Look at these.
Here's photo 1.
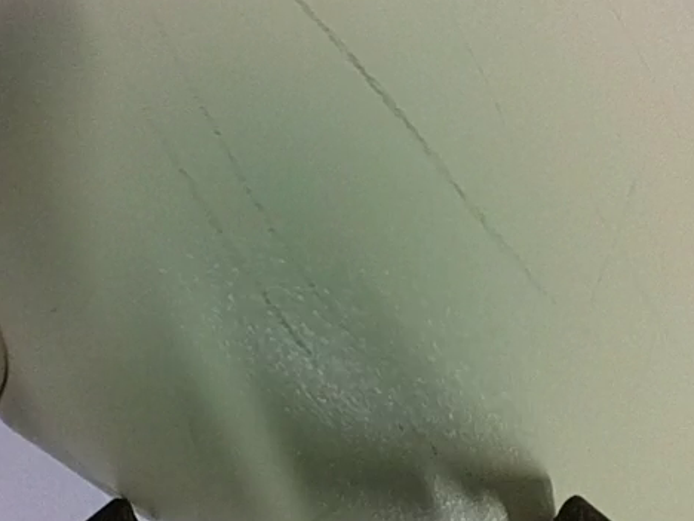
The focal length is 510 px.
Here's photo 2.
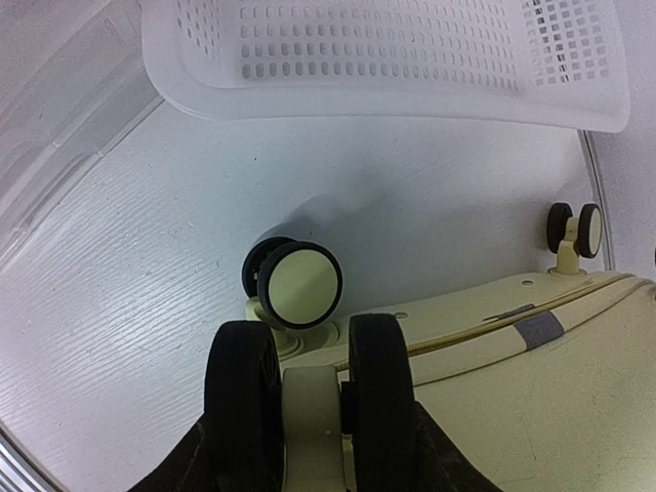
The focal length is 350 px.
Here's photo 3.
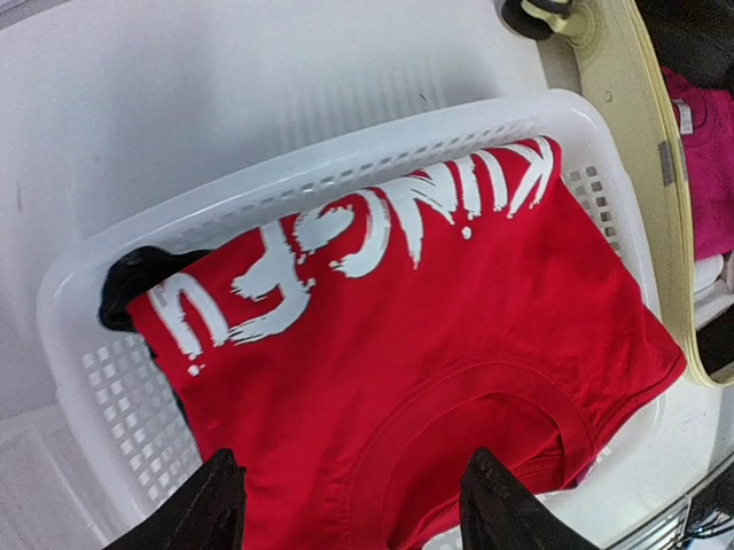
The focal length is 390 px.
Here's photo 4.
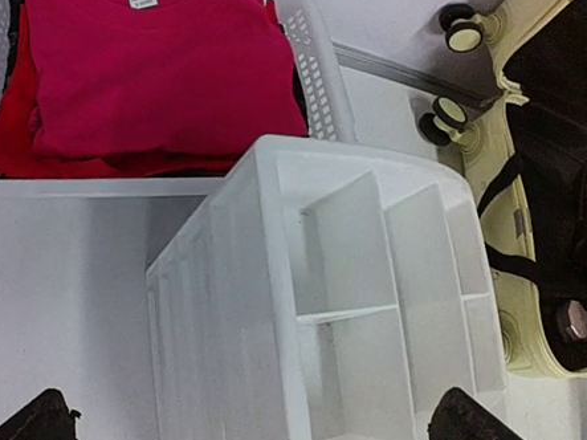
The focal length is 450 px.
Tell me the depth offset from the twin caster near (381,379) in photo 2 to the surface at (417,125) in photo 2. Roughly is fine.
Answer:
about 190 mm
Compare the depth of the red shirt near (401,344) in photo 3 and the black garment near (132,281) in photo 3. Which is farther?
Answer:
the red shirt
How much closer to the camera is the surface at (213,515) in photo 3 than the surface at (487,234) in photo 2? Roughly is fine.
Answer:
227 mm
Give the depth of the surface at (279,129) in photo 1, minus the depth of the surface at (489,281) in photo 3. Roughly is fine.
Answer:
-108 mm
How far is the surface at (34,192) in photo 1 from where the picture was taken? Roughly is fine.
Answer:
about 101 mm
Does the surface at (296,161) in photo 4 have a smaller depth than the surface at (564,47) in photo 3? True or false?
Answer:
true
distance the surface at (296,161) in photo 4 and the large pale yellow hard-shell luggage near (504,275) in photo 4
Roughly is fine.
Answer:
about 419 mm
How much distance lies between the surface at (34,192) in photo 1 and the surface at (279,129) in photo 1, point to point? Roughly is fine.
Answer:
about 59 mm
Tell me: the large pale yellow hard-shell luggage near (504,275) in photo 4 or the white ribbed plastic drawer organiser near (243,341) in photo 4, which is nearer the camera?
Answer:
the white ribbed plastic drawer organiser
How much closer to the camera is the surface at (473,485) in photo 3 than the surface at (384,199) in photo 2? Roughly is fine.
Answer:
183 mm
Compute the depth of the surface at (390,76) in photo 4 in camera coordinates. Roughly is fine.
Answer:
about 641 mm
